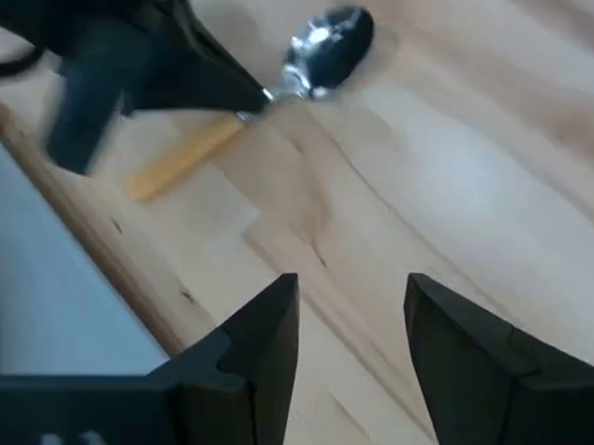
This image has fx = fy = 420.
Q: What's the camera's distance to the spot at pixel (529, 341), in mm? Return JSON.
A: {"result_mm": 68}
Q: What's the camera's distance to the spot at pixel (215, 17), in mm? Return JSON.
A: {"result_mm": 298}
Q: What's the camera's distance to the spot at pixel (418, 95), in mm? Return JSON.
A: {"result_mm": 237}
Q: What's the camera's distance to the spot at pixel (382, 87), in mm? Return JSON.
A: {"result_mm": 246}
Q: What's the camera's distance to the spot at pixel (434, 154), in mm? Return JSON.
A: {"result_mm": 230}
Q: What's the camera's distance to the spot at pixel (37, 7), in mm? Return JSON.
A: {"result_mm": 184}
